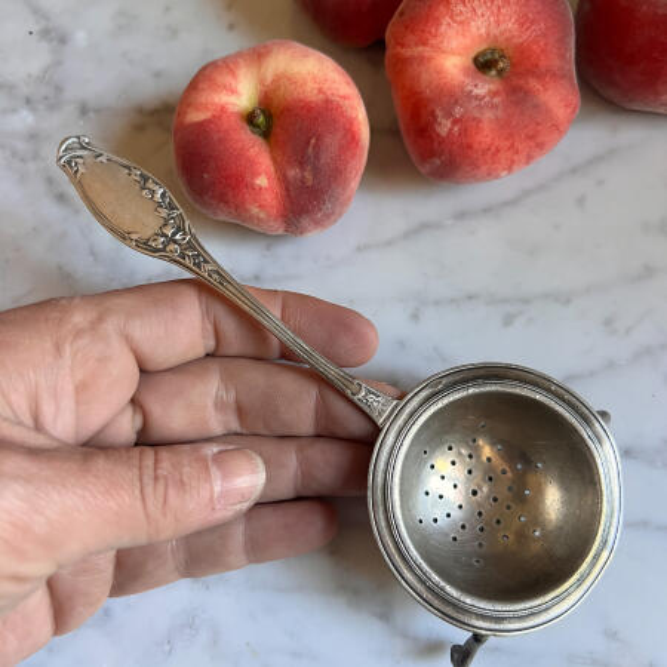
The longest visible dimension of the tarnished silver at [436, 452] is 16.5cm.
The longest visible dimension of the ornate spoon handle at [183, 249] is 10.3cm.
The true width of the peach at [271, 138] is 4.8cm.
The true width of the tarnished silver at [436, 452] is 5.0cm.
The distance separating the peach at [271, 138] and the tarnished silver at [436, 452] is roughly 8.7cm.
